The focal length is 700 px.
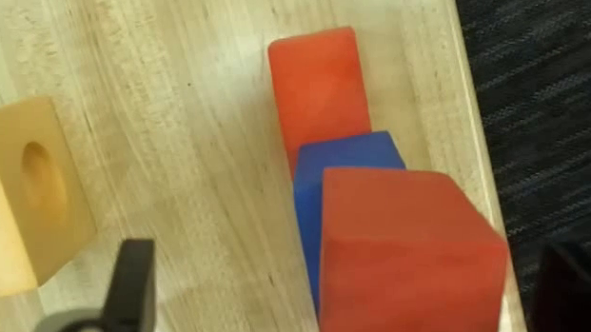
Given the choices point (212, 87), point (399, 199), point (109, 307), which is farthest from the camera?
point (212, 87)

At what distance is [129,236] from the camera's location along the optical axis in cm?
34.8

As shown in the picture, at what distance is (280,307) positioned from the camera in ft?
1.167

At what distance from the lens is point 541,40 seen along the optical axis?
1293 mm

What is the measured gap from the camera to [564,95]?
1.312 metres

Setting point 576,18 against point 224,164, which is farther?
point 576,18

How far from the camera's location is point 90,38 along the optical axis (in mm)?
329

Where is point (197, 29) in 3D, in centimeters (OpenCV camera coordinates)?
(-4.6, -6.4, 32.5)

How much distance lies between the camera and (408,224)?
159 mm

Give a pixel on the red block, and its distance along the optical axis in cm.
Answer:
(413, 312), 15.2 cm

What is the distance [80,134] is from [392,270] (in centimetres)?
23.0

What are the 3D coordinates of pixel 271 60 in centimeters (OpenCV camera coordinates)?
(-1.0, -4.3, 28.8)

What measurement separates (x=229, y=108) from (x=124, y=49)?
58 mm

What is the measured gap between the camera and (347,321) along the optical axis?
0.153 m

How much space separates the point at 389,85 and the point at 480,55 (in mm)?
1038

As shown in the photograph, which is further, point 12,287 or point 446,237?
point 12,287

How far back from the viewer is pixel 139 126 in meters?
0.336

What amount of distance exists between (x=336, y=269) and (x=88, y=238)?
217 millimetres
